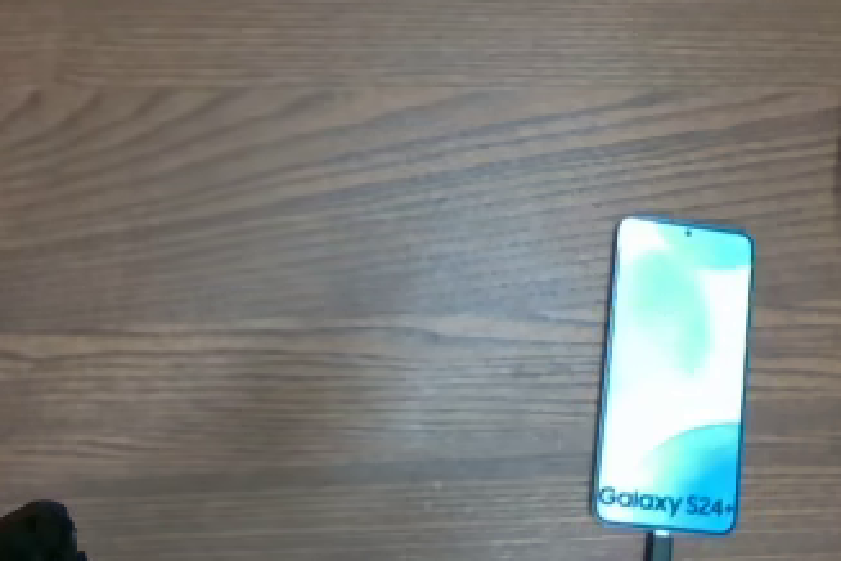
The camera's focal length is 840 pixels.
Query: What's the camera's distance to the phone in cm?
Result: Around 43.5 cm.
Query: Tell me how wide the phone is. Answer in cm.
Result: Around 7.4 cm.
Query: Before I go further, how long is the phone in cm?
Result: Around 15.6 cm.
